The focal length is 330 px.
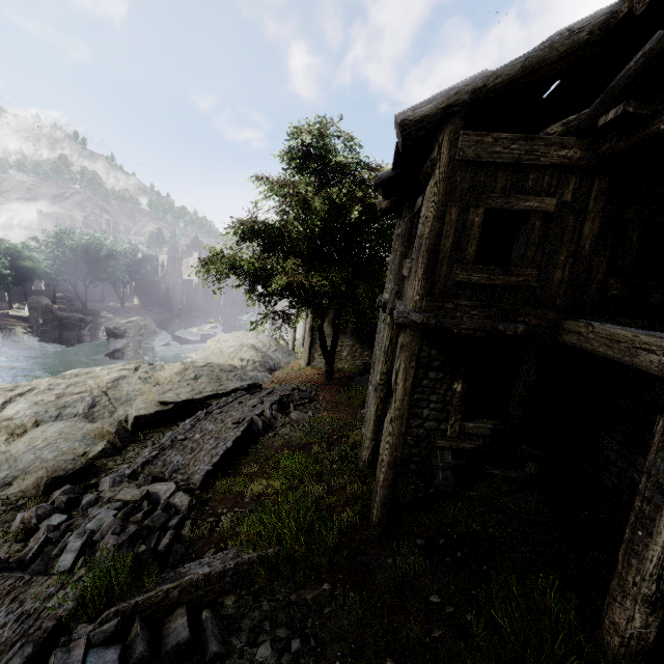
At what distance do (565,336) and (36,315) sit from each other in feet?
160

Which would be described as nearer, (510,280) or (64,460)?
(510,280)

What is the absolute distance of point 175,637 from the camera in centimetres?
435

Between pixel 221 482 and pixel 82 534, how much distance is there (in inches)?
116

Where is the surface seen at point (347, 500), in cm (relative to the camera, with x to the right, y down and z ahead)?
(33, 374, 736)

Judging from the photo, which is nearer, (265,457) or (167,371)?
(265,457)

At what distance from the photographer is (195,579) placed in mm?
5035

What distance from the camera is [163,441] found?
9.80 meters

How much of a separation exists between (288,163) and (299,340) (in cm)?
2413

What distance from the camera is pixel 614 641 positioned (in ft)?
11.9

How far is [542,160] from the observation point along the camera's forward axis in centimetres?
519

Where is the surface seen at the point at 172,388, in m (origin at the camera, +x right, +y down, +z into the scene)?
(-7.05, 2.50, 14.70)

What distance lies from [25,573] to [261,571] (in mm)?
3924

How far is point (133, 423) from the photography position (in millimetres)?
12156

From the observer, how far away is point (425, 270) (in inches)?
224

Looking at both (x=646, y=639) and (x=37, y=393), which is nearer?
(x=646, y=639)

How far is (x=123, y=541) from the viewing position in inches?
235

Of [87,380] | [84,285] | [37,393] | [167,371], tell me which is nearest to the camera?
[37,393]

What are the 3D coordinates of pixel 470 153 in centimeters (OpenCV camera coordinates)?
(220, -285, 528)

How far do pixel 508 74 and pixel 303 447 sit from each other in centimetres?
994

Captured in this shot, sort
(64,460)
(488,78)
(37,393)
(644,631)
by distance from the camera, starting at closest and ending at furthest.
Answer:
(644,631), (488,78), (64,460), (37,393)

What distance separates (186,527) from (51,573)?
2091 mm

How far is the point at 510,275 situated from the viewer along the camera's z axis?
5543 mm
